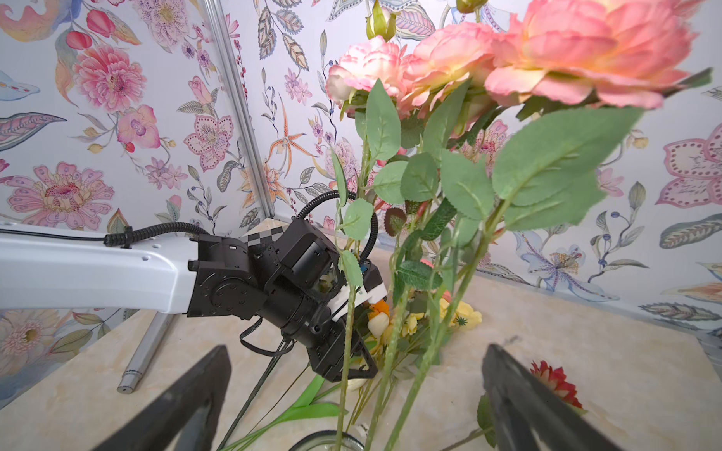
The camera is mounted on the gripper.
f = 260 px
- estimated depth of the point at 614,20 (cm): 9.8
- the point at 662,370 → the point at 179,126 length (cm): 114.9
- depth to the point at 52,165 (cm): 51.2
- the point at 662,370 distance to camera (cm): 46.7
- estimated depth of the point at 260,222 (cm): 99.5
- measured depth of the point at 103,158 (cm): 57.8
